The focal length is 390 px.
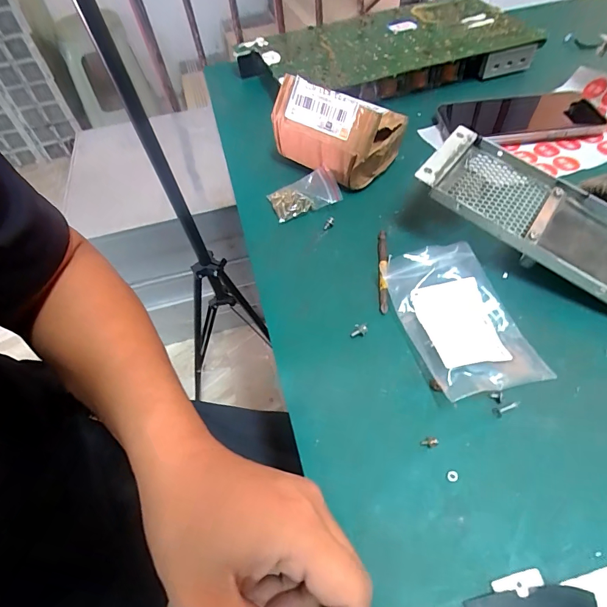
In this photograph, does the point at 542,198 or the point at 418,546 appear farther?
the point at 542,198

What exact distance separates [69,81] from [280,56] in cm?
196.4

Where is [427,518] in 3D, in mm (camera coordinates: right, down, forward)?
(70, 121, 217)

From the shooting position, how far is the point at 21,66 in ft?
5.95

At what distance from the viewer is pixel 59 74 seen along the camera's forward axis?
189.4 centimetres

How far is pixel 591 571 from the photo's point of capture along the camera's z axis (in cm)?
19.6

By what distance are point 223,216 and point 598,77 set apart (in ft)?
2.28

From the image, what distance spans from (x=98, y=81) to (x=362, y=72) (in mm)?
2081

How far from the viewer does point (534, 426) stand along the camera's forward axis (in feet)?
0.79

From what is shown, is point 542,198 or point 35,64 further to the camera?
point 35,64

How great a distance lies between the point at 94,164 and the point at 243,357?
0.72m

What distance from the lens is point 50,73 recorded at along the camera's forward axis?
186.9cm

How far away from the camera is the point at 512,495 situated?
0.725 feet

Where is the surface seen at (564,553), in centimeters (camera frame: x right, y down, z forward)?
(13.7, 13.1, 20.2)

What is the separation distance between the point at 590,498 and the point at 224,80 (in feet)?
2.08

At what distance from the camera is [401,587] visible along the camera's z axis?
200 mm

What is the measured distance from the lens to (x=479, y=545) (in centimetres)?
20.7

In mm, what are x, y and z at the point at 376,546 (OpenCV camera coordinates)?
(40, 133, 211)

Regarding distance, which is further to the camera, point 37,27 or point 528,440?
point 37,27

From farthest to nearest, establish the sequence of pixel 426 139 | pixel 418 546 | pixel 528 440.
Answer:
1. pixel 426 139
2. pixel 528 440
3. pixel 418 546

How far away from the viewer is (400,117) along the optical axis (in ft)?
1.22

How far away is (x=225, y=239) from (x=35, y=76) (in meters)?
1.67

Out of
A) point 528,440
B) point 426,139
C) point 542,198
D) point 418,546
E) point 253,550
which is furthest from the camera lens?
point 426,139
